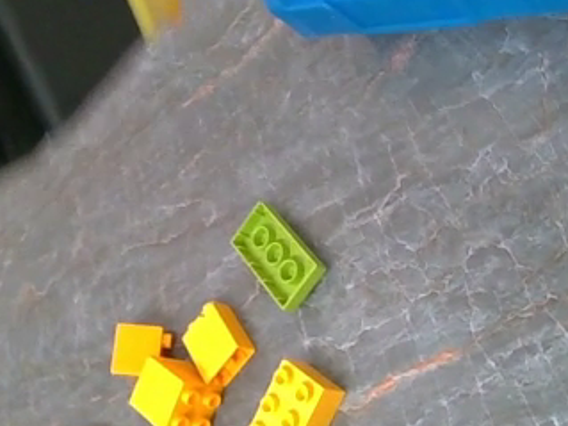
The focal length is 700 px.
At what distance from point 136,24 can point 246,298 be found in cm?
24.8

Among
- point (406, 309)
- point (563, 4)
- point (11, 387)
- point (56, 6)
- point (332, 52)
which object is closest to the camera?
point (56, 6)

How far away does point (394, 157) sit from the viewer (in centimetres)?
36.9

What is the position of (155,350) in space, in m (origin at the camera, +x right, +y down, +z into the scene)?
(-0.080, 0.086, 0.431)

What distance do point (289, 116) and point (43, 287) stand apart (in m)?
0.273

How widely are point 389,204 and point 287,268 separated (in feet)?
0.221

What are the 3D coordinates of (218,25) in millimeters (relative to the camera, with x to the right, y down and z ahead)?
(-47, -134, 510)

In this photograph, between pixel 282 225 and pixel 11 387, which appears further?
pixel 11 387

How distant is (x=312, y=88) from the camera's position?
42.5cm

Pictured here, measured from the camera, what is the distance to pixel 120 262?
510 millimetres

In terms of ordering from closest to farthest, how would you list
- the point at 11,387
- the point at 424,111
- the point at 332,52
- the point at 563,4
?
1. the point at 563,4
2. the point at 424,111
3. the point at 332,52
4. the point at 11,387

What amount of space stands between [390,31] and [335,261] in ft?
0.404

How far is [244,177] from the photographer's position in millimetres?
444

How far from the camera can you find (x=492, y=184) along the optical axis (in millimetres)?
326

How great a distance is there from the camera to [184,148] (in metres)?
0.496

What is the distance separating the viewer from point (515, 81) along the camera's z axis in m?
0.333

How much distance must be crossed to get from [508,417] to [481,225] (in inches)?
3.48

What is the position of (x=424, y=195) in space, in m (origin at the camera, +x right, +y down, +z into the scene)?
(0.071, -0.009, 0.349)

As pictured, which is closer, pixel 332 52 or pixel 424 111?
pixel 424 111

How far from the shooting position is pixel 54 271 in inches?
22.40

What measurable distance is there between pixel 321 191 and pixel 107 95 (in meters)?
0.269

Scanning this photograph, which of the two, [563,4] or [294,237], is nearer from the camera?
[563,4]

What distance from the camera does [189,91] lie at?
51.0cm
